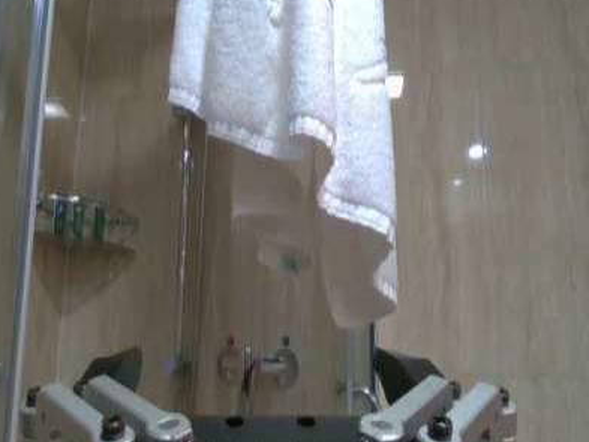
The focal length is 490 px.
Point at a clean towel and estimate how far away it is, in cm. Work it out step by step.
Position in the image: (282, 27)
Opposite edges: (170, 86), (386, 74)
Apparent span = sqrt((386 - 170)^2 + (86 - 74)^2) = 216 px
True span: about 26.6 cm
Distance = focal length * true span / apparent span = 490 * 26.6 / 216 = 60.3 cm
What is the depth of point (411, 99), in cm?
133.2
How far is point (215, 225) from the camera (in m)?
1.407
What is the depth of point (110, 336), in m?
1.402
